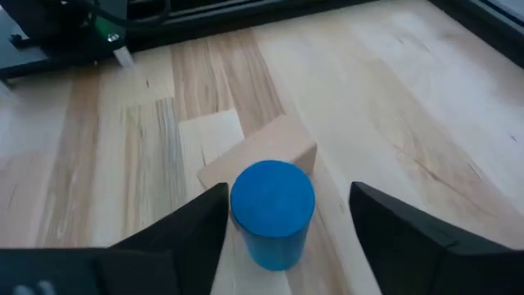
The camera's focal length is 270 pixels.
Image-space vertical direction of the blue cylinder relative to the wooden block at (x=266, y=147): up or down? down
From where the camera sits, is the blue cylinder closer or farther than the wooden block at (x=266, y=147)? closer
How should the gripper move sideways to get away from the wooden block at (x=266, y=147): to the left or to the right? right
